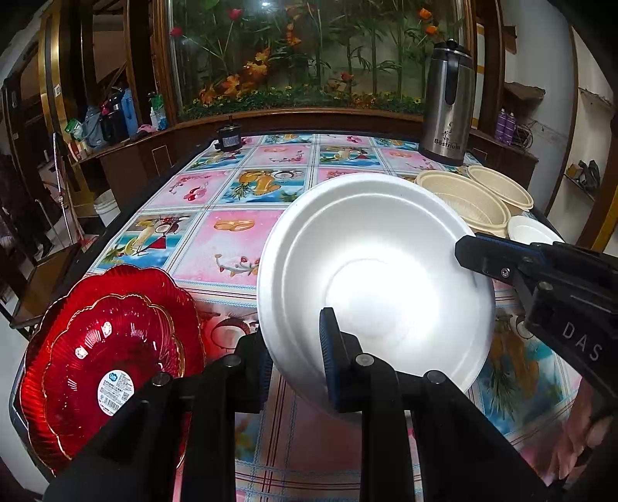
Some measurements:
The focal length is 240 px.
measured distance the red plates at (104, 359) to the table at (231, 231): 8 in.
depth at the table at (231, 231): 11 in.
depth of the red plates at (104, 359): 6 in.
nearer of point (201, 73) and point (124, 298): Point (124, 298).
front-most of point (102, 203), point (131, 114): Point (131, 114).
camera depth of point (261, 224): 12 in.
